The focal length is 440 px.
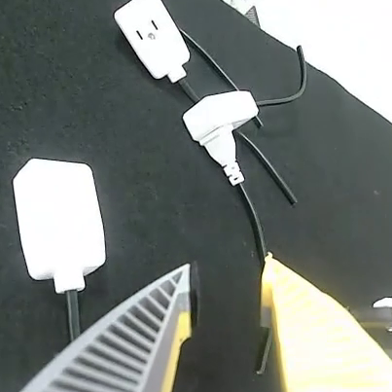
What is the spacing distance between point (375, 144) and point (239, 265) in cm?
29.6

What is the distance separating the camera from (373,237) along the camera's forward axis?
38.2cm

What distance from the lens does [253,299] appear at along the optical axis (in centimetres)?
25.9

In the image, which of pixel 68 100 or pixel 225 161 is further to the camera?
pixel 225 161

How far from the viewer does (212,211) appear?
27.2 cm

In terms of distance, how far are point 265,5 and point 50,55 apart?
1.123 m

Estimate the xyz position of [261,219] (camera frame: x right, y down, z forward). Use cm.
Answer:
(4.4, 1.6, 29.8)

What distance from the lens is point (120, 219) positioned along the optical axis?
227mm

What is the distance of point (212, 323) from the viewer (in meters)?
0.232

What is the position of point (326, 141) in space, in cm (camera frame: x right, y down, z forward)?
(12.3, -5.2, 41.3)

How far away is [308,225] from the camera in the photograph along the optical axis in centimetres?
32.9

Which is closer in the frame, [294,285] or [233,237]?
[294,285]

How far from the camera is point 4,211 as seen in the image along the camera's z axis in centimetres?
19.3

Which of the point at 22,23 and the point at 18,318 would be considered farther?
the point at 22,23

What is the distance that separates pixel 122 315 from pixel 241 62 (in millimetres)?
315

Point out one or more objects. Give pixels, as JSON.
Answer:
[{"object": "black cable", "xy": [253, 213]}]

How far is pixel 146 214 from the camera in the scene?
0.784 ft

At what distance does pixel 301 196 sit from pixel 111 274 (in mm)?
182
